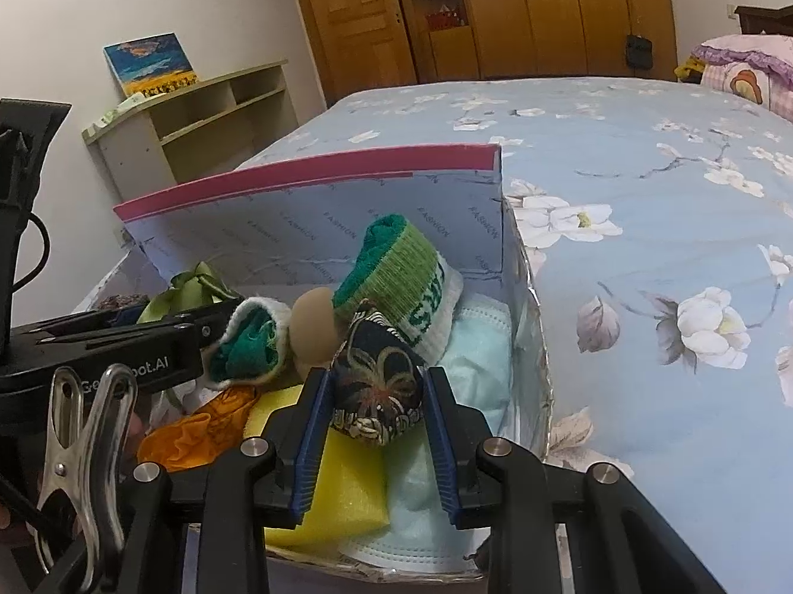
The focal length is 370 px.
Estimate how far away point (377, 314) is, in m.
0.13
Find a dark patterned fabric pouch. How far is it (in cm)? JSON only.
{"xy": [377, 391], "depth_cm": 10.8}
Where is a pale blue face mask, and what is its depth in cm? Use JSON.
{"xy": [475, 361], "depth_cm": 14.4}
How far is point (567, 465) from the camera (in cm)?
12.1
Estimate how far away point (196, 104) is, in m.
1.44
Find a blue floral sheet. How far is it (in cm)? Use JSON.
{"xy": [677, 242], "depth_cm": 20.7}
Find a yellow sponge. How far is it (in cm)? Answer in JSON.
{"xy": [345, 479], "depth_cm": 11.2}
